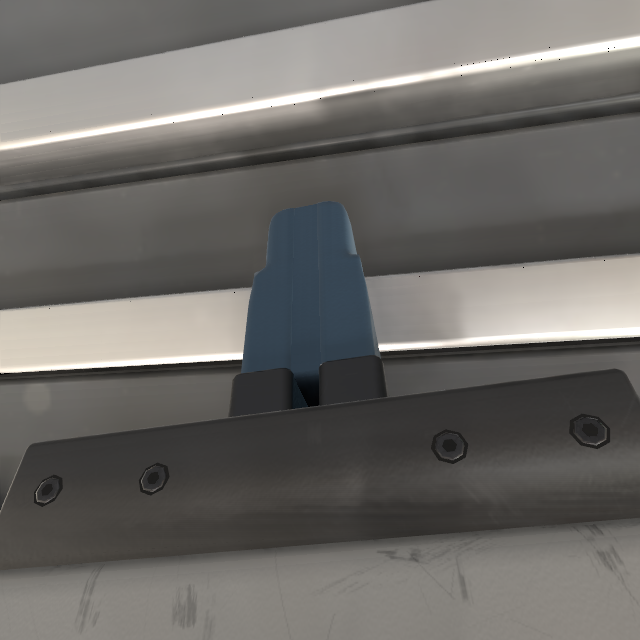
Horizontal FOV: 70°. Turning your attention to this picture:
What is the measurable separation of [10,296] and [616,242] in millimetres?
250

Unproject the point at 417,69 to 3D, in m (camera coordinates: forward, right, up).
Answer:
(0.139, 0.030, 0.077)

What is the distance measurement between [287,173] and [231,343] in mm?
75

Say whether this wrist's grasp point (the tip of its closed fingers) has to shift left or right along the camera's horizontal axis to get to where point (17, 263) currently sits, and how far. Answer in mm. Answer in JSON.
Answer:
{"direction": "left", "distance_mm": 137}

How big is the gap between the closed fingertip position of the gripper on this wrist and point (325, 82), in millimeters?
59

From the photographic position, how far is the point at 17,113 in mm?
165

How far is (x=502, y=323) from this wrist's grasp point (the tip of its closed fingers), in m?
0.06

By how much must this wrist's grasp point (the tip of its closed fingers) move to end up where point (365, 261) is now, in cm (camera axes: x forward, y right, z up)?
(4.6, 1.7, 0.5)

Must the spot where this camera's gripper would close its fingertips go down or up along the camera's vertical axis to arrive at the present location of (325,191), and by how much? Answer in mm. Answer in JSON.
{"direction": "up", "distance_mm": 33}

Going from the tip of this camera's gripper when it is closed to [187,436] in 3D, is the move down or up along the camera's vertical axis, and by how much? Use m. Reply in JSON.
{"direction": "down", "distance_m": 0.036}

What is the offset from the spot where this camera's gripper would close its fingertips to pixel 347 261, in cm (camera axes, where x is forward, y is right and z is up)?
(-3.2, 0.6, -0.5)

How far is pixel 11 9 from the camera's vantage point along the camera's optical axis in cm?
20.4

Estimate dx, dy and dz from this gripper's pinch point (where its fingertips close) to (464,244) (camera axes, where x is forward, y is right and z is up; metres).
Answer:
(0.039, 0.054, 0.010)

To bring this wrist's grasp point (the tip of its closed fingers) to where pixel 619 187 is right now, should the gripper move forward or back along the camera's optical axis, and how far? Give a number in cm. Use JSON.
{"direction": "forward", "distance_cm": 3.0}

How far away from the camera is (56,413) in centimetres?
20.2

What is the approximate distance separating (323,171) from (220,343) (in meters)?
0.08

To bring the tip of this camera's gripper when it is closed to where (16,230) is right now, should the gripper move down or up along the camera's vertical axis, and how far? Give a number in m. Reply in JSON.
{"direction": "up", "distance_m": 0.023}

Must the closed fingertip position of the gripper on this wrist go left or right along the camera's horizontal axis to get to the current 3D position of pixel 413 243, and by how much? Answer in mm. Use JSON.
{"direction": "right", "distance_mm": 35}

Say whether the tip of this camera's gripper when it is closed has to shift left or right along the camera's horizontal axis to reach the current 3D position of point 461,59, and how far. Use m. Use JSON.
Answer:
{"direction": "right", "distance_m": 0.042}

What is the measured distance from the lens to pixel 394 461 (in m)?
0.06
